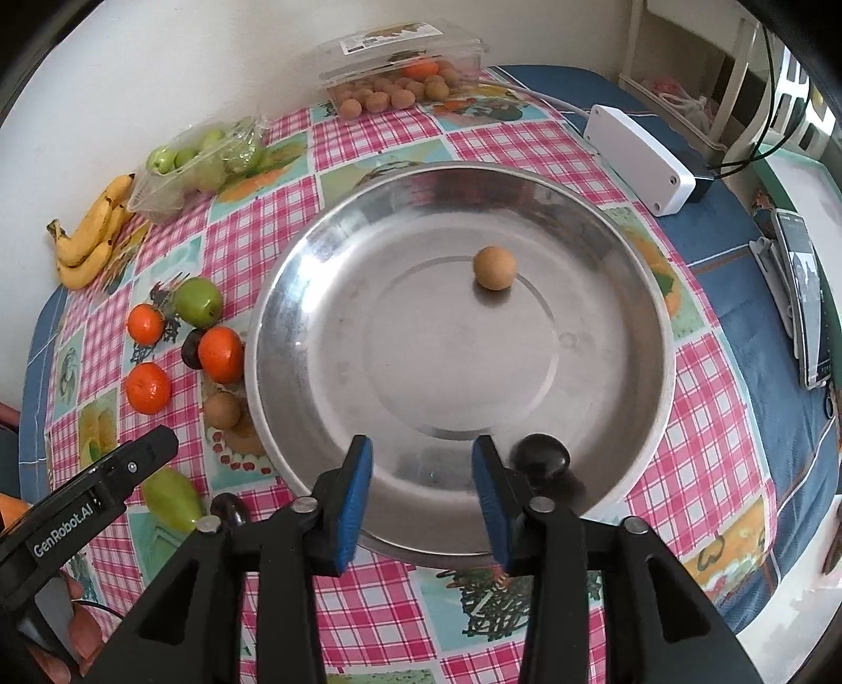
more distant of the dark cherry / the steel bowl: The steel bowl
the tan longan aperture needed: 2.6 centimeters
